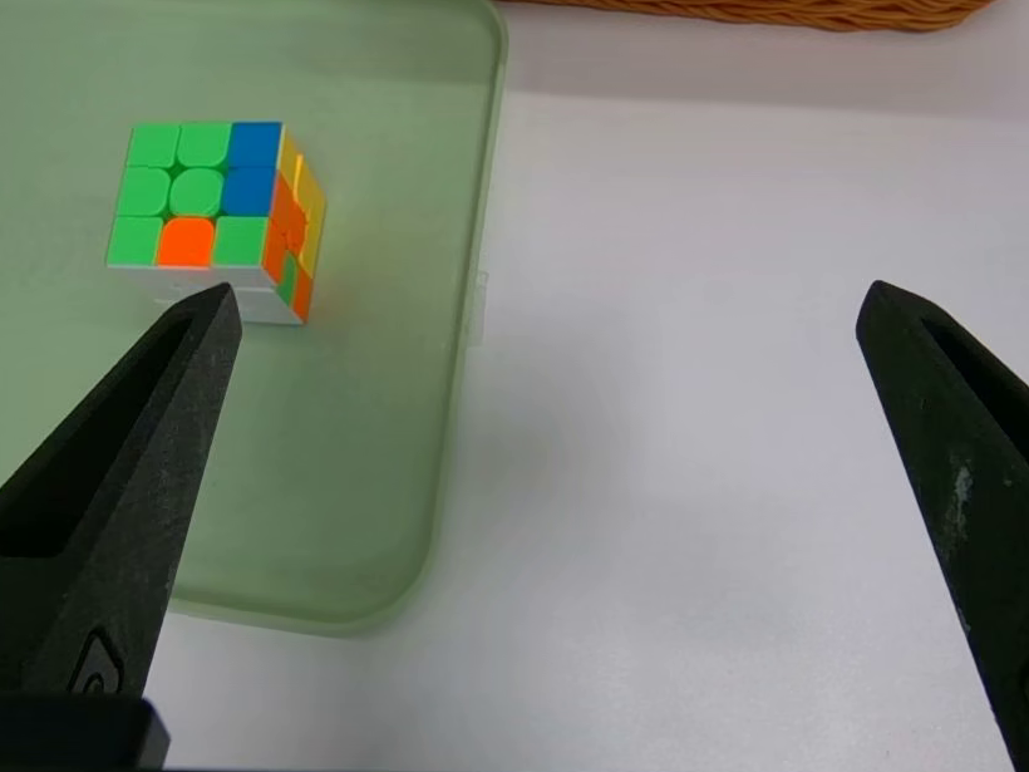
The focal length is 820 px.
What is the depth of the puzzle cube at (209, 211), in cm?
29.7
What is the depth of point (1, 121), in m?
0.364
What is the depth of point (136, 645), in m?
0.081
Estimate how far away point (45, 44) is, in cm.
37.6
